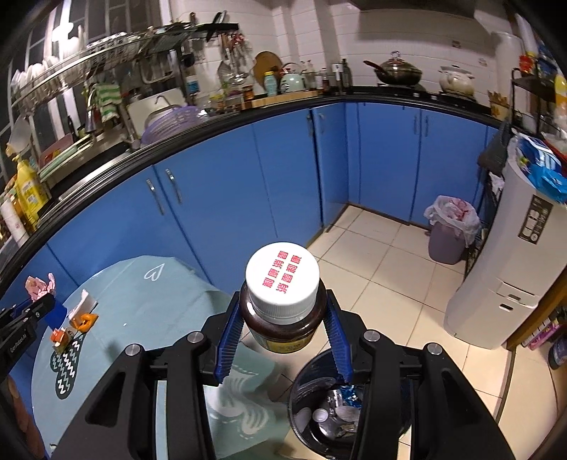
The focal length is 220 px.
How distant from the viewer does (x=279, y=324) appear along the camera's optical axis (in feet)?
0.29

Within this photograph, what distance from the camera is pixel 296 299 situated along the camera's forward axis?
0.254 feet

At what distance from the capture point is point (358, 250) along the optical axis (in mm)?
1172

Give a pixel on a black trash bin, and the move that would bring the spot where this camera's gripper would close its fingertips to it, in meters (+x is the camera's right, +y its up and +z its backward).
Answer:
(330, 407), offset (0.118, -0.389, -0.298)

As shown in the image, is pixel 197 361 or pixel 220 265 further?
pixel 220 265

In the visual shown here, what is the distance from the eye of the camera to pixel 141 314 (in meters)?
0.29

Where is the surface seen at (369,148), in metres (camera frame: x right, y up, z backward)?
(0.514, 0.552, -1.139)

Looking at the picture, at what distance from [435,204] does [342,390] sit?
3.147ft

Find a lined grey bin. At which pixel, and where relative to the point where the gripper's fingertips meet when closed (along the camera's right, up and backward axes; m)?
(448, 230), offset (0.808, 0.087, -0.711)

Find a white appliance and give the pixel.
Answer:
[510,265]

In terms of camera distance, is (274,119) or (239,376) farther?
(274,119)

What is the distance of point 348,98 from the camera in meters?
1.01

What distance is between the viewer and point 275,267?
0.09m

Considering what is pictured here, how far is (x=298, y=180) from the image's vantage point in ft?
3.25

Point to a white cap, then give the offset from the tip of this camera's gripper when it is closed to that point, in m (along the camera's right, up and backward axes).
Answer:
(284, 304), offset (-0.001, 0.013, 0.053)

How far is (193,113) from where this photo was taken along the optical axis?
0.65 m

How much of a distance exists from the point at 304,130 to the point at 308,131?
0.104ft

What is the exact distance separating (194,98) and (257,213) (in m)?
0.71

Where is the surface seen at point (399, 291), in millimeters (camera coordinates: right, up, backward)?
(556, -239, -915)

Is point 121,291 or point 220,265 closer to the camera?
point 121,291

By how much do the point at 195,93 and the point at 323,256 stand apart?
1.14m
